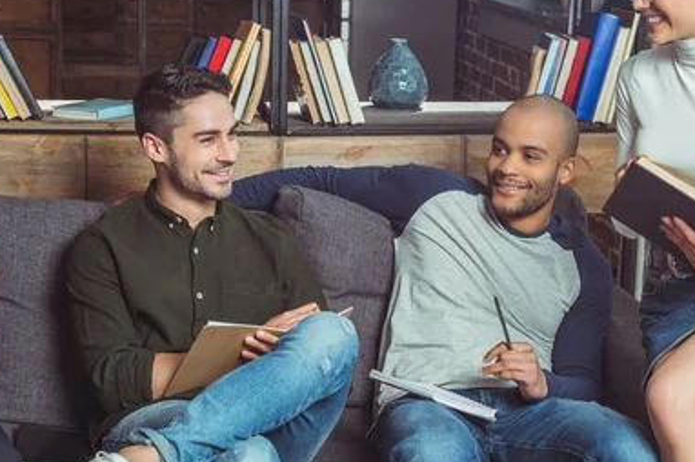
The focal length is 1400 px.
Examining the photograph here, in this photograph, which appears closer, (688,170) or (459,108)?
(688,170)

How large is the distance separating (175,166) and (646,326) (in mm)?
909

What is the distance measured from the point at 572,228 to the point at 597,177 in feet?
2.45

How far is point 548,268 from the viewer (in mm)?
2700

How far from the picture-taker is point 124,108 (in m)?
3.47

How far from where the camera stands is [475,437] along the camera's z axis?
245 centimetres

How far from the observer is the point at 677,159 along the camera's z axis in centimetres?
247

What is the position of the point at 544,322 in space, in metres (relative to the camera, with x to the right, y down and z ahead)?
(0.38, 0.18, 2.67)

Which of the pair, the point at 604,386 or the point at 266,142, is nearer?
the point at 604,386

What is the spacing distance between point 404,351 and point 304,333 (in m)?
0.30

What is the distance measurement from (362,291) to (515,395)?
0.41 m

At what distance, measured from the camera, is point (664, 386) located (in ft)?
7.34

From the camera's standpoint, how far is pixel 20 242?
2679mm

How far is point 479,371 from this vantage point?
2.56 meters

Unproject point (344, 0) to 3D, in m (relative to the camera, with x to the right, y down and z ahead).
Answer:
(-0.01, -1.03, 6.29)

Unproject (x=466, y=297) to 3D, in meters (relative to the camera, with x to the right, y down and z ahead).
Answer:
(0.23, 0.13, 2.65)

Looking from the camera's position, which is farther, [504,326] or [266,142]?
[266,142]

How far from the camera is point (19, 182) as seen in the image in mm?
3337

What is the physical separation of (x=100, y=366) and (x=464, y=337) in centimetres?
66

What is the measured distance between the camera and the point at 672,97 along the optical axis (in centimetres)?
250

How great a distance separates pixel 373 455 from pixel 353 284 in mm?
394
